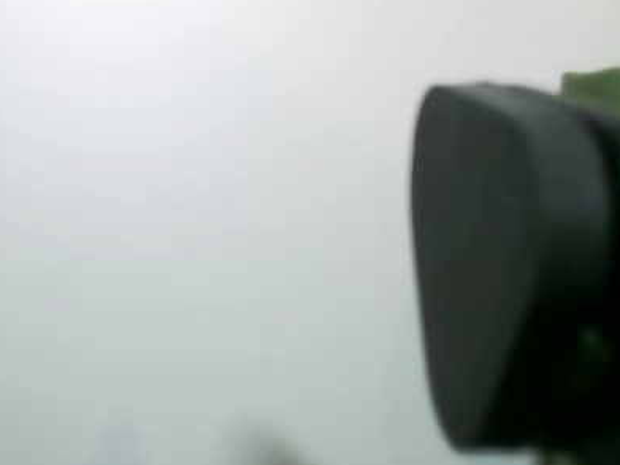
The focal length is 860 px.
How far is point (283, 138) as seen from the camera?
17.4 cm

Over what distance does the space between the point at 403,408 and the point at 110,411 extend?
0.182ft

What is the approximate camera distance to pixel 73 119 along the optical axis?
16.4 centimetres

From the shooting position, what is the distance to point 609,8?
20.3 centimetres

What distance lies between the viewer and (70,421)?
15.2 centimetres

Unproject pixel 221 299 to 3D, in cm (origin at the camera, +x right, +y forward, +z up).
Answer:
(-1.7, 16.4, -1.3)

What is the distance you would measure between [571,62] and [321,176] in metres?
0.064

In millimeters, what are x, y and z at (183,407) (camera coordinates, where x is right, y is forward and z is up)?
(-24, 158, -32)

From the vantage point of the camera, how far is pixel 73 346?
15.5cm

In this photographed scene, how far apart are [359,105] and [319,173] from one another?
18 mm

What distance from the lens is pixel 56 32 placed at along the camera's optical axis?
16.6cm

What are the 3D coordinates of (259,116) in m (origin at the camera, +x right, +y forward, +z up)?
(-0.011, 0.174, 0.024)

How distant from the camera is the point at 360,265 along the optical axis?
0.568 feet

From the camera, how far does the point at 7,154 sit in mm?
159

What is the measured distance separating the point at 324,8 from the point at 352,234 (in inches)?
1.93

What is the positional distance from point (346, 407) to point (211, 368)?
1.04 inches

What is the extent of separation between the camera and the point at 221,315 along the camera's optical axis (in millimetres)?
163
